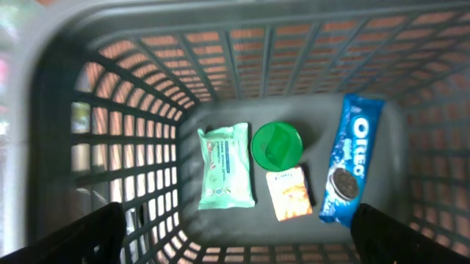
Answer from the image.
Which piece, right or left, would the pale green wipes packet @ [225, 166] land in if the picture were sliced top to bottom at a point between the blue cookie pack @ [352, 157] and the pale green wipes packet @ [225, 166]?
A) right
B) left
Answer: B)
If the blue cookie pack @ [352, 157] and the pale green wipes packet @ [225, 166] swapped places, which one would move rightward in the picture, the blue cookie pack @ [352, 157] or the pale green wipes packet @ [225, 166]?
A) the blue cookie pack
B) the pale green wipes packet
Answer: B)
